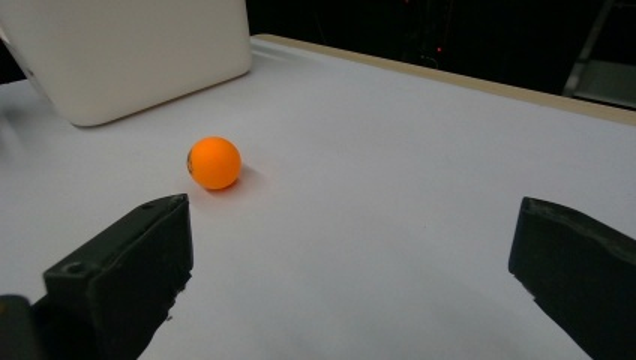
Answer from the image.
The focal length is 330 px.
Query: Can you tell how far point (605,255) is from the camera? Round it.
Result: 6 cm.
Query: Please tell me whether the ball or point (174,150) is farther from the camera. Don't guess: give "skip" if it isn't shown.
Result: Point (174,150).
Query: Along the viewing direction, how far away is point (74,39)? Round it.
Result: 30 cm.
